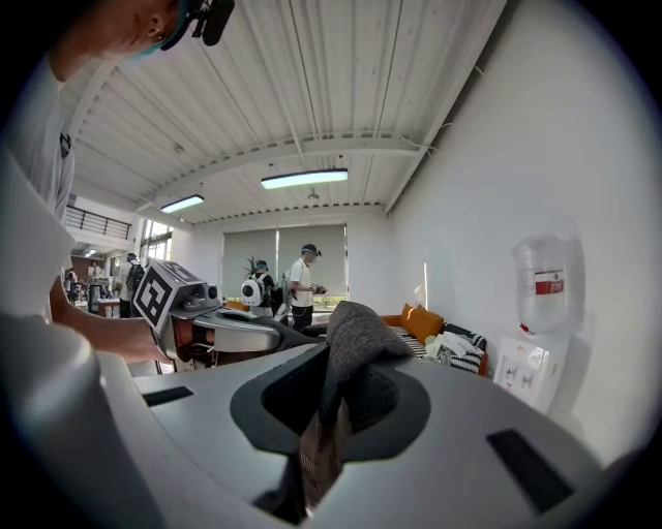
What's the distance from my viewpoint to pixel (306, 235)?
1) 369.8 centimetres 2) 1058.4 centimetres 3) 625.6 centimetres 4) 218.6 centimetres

1) 369.8 centimetres

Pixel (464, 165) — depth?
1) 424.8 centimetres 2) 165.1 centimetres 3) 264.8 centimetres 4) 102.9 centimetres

4) 102.9 centimetres

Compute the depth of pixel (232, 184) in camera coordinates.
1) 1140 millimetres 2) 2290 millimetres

2) 2290 millimetres

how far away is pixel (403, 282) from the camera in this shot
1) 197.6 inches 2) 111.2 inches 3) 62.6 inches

2) 111.2 inches

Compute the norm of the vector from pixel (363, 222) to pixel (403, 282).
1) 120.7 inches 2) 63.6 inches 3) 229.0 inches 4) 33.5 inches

2) 63.6 inches

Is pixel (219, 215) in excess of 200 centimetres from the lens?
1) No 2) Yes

2) Yes

